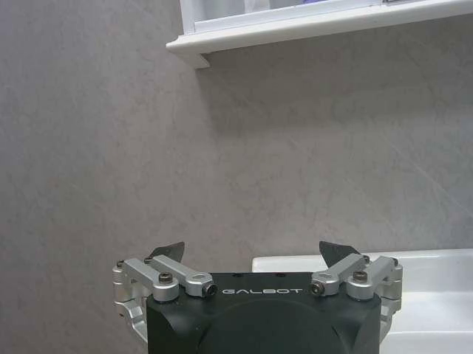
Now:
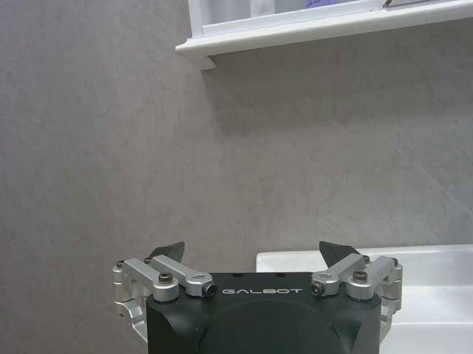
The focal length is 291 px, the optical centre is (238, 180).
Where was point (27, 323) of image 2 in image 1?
[17, 329]
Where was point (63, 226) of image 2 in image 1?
[54, 229]
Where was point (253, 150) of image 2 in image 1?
[249, 152]
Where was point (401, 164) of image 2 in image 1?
[402, 165]
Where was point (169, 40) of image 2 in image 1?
[161, 37]
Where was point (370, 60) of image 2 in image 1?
[369, 59]
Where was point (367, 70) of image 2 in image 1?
[366, 69]
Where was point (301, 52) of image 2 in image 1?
[298, 50]
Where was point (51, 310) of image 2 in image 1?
[42, 315]
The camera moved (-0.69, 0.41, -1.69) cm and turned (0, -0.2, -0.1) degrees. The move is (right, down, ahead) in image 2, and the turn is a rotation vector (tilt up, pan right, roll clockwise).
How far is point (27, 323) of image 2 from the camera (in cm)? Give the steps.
Same point in image 1: (17, 329)
Lens distortion: small
Without the rotation = (17, 329) rotated by (0, 0.2, 0.1) degrees = (18, 328)
Parallax in x = 18 - 27 = -9 px, too small to triangulate
Estimated depth: about 67.1 cm
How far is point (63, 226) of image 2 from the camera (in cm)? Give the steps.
Same point in image 1: (54, 229)
Lens distortion: small
Without the rotation = (54, 229) rotated by (0, 0.2, 0.1) degrees = (55, 229)
Parallax in x = 55 - 63 = -8 px, too small to triangulate
Estimated depth: about 60.9 cm
